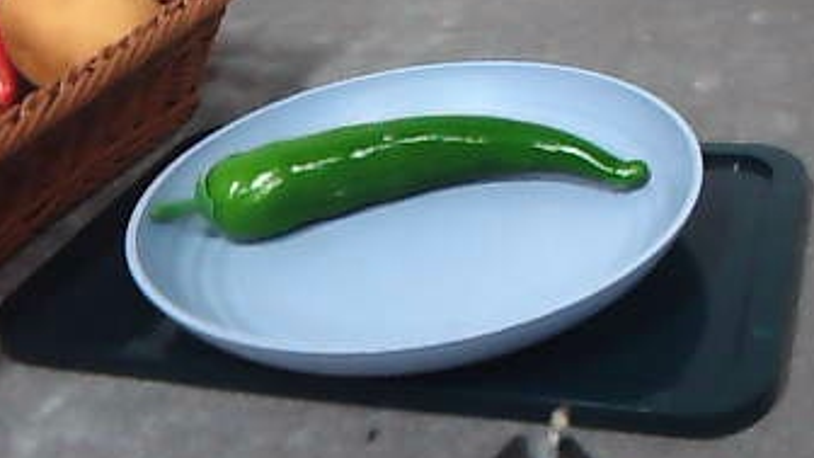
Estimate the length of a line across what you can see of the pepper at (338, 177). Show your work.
Real span ≈ 14.7 cm
Edge pixels: (193, 197), (594, 143)
Span in pixels = sqrt((594 - 193)^2 + (197 - 143)^2) = 405 px
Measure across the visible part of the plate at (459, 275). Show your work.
Real span ≈ 19.0 cm
Edge pixels: (135, 276), (700, 162)
Span in pixels = sqrt((700 - 135)^2 + (276 - 162)^2) = 576 px
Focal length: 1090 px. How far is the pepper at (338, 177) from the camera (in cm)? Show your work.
Depth = focal length * real span / span in pixels = 1090 * 14.7 / 405 = 39.6 cm
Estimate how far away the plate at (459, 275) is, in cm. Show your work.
Depth = focal length * real span / span in pixels = 1090 * 19.0 / 576 = 36.0 cm
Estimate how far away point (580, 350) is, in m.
0.335
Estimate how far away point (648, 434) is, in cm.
30.9
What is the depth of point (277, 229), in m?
0.397
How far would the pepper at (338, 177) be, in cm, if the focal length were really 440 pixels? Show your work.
Depth = focal length * real span / span in pixels = 440 * 14.7 / 405 = 16.0 cm
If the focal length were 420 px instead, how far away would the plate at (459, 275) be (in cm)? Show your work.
Depth = focal length * real span / span in pixels = 420 * 19.0 / 576 = 13.9 cm
